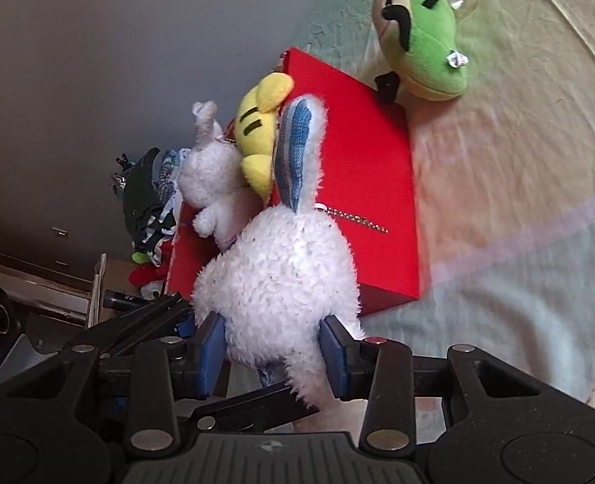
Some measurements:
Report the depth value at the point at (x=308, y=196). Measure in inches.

Somewhere near 6.4in.

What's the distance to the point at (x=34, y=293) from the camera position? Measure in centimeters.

337.0cm.

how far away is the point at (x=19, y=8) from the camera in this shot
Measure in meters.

Around 0.640m.

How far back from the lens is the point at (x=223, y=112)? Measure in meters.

0.989m from the camera.

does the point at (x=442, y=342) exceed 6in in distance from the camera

yes

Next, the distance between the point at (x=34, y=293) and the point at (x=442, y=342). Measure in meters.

I'd say 4.139m.

